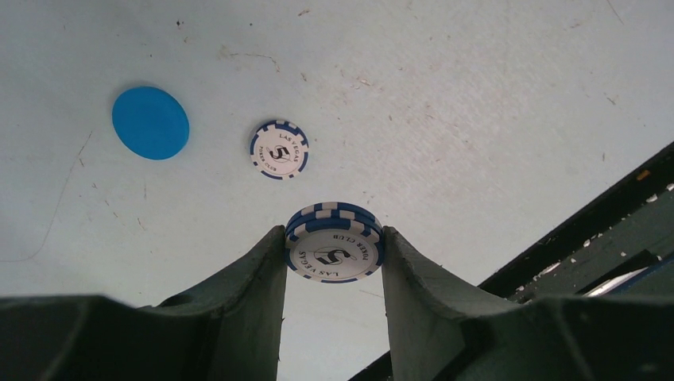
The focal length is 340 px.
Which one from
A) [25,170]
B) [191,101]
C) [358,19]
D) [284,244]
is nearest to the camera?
[284,244]

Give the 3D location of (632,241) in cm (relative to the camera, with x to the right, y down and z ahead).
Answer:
(23.2, 3.9, 26.7)

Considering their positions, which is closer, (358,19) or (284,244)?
(284,244)

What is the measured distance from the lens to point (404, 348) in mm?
89

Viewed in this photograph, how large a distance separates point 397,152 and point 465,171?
2.04 inches

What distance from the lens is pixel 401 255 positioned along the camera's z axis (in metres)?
0.10

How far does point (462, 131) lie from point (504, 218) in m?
0.08

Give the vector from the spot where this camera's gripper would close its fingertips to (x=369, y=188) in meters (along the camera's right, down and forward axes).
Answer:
(0.024, -0.020, 0.104)

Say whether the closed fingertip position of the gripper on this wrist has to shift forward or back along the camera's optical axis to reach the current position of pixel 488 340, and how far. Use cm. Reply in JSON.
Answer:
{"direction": "back", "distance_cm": 10.3}

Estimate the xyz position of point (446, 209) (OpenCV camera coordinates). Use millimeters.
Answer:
(82, 14, 260)

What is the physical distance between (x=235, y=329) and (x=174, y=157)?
0.21m

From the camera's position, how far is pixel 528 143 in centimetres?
23.6

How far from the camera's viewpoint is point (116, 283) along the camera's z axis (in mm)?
298

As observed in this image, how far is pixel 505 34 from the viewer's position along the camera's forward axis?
0.21 metres

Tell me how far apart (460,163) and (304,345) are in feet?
0.73

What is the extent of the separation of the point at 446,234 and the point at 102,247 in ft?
0.92

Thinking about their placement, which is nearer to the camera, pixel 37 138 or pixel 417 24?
pixel 417 24

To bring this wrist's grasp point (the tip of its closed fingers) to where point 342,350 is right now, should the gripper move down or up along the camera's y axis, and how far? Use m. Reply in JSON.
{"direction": "down", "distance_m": 0.136}

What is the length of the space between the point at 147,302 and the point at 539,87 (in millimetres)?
357

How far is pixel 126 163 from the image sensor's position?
247mm

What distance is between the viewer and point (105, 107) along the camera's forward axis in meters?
0.23

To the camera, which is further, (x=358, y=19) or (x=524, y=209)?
(x=524, y=209)

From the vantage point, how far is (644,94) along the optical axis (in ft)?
0.72

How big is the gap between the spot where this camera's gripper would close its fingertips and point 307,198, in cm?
11.1

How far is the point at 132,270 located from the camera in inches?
11.45

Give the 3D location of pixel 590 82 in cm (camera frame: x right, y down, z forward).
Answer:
(16.2, -7.1, 21.7)

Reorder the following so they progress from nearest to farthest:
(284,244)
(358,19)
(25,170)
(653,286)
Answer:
1. (284,244)
2. (358,19)
3. (25,170)
4. (653,286)
